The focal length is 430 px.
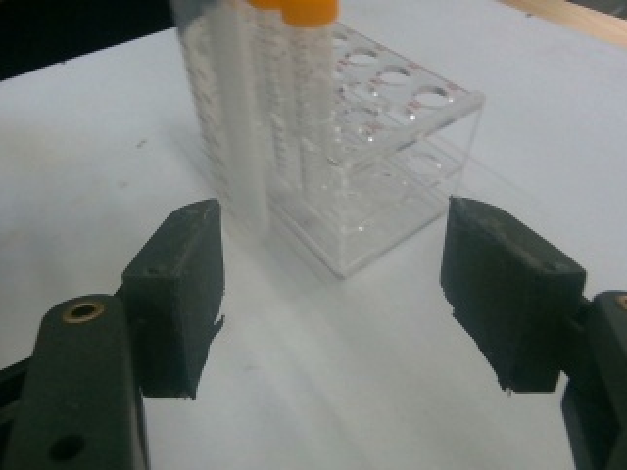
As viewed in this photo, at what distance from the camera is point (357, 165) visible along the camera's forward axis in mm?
164

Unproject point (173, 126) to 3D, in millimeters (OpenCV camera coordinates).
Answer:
(-100, -77, 300)

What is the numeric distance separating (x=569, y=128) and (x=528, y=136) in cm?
3.1

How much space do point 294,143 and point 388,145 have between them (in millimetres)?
47

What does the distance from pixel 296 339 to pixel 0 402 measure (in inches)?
5.48

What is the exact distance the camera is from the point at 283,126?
0.648 feet

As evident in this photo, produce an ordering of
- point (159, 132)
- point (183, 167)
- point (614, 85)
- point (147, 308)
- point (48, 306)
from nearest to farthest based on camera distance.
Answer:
point (147, 308) < point (48, 306) < point (183, 167) < point (159, 132) < point (614, 85)

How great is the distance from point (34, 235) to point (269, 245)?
13.6 centimetres

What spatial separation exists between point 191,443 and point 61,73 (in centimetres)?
33.1

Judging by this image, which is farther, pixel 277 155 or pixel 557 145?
pixel 557 145

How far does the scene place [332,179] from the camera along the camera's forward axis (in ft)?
0.57

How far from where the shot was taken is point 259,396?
0.18 m

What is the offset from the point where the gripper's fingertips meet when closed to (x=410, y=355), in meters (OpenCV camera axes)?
(0.036, 0.046, 0.075)

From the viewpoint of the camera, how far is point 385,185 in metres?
0.21

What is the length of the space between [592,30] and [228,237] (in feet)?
1.35

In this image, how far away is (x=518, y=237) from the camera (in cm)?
8.2

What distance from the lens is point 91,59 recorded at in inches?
14.40

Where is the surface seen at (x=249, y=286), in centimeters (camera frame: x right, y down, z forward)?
(-3.2, 2.6, 21.3)

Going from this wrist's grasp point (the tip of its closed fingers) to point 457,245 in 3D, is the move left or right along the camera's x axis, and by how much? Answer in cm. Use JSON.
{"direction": "right", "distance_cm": 2.6}

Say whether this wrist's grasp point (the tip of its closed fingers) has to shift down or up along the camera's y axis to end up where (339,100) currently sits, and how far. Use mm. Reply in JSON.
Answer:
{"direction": "up", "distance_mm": 68}

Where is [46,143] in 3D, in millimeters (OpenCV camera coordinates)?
(-187, -64, 291)

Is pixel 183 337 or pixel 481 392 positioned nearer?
pixel 183 337

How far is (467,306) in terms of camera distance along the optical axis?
0.09m

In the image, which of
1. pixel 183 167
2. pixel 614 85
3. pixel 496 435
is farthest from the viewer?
pixel 614 85

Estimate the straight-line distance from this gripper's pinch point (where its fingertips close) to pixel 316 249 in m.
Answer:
0.11

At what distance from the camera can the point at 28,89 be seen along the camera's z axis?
13.27 inches

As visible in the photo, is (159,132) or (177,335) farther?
(159,132)
